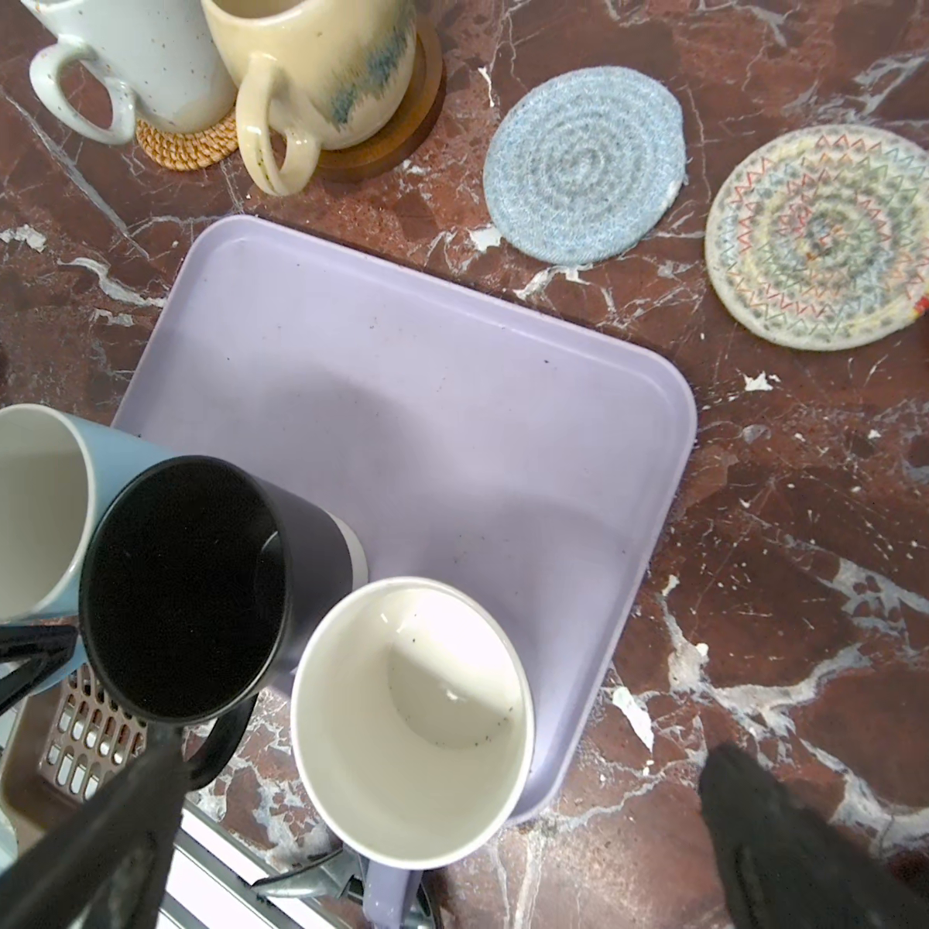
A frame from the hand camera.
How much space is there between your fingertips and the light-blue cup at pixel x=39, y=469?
The light-blue cup at pixel x=39, y=469 is 23.9cm away.

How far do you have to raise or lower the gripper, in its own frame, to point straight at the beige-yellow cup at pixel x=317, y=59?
It's 13.6cm up in the gripper's frame.

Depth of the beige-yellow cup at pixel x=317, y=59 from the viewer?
It's roughly 24.3cm from the lens.

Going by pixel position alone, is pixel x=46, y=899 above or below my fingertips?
In the frame, pixel x=46, y=899 is below the fingertips.

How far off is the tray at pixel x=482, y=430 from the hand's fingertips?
Looks like 19.6cm.

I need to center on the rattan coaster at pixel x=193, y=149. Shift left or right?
From what I can see, left.

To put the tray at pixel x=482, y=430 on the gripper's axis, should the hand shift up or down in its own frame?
The gripper should go down.

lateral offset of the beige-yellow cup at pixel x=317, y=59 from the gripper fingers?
5.0cm left, roughly.

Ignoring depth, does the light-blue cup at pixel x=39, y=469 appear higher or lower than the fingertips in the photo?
In the photo, the light-blue cup at pixel x=39, y=469 appears higher than the fingertips.

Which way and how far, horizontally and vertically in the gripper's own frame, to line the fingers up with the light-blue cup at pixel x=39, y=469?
You'd move 18.0cm left and 2.2cm down.

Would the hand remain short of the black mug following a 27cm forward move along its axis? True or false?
False

